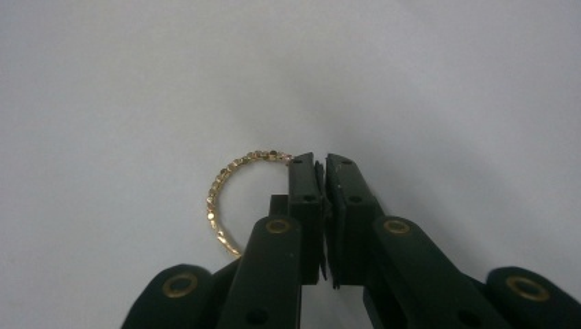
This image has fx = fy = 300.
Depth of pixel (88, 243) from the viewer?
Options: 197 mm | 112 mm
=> 112 mm
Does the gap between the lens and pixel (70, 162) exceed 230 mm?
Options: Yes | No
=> No
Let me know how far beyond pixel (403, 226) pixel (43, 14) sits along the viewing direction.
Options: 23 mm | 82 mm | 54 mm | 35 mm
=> 82 mm
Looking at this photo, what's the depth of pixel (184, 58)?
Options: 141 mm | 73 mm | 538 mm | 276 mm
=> 141 mm
